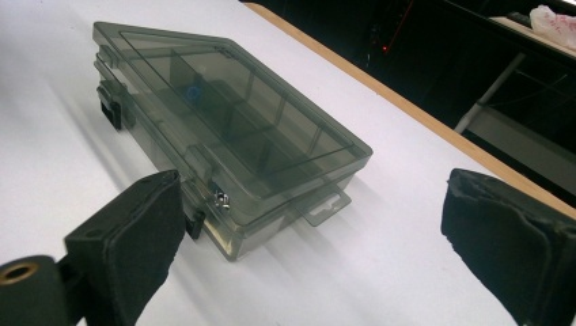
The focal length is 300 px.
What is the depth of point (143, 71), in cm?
19.7
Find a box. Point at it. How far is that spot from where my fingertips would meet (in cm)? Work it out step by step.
Where the fingertips would meet: pixel (310, 180), depth ≈ 11.2 cm
Box: pixel (223, 125), depth ≈ 25.2 cm
Ahead = object depth − fingertip depth = 25.2 − 11.2 = 14.0 cm
Right of the fingertips ≈ -6.3 cm
Down from the fingertips ≈ -3.8 cm
Straight-line distance = √(ahead² + right² + down²) = √(14.0² + (-6.3)² + (-3.8)²) = 15.8 cm
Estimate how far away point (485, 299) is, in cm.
21.9
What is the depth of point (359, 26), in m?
1.425
